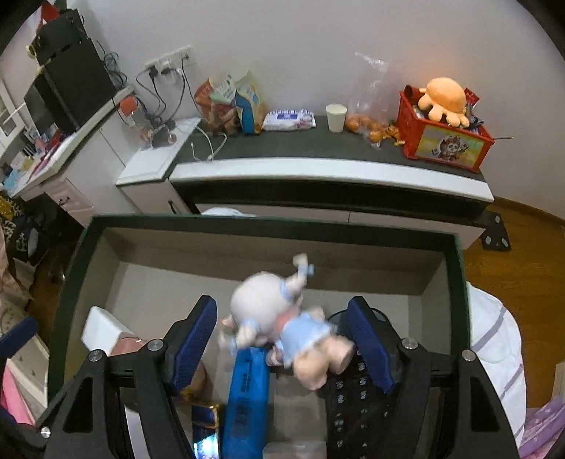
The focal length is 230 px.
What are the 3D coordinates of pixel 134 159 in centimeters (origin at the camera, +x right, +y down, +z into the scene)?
(-65.6, -32.2, 81.6)

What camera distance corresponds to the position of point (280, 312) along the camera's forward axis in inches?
4.63

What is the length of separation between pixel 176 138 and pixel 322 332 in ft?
3.068

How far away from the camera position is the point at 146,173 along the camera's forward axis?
0.739 metres

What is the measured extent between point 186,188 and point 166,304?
27.55 inches

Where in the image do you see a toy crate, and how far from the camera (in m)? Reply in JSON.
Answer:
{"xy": [444, 138], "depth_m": 0.542}

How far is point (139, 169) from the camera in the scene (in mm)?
764

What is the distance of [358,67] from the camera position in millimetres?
560

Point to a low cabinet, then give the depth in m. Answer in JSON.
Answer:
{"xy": [329, 167], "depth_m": 0.656}

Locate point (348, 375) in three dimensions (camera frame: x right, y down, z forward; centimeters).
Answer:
(3.7, 8.0, 10.2)

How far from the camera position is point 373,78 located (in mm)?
551

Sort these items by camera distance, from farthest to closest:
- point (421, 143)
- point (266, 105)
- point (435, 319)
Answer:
point (266, 105)
point (421, 143)
point (435, 319)

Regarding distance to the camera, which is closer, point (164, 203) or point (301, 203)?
point (301, 203)

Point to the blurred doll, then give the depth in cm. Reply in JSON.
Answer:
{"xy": [281, 321], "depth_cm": 11.7}

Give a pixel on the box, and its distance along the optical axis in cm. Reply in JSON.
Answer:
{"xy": [270, 228], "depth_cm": 12.9}

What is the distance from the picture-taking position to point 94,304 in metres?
0.147

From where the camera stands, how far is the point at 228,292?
158 millimetres

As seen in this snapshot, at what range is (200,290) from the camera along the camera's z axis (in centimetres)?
16.2

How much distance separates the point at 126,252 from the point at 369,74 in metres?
0.760

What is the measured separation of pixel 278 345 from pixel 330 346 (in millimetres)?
31

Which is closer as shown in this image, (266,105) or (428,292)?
(428,292)
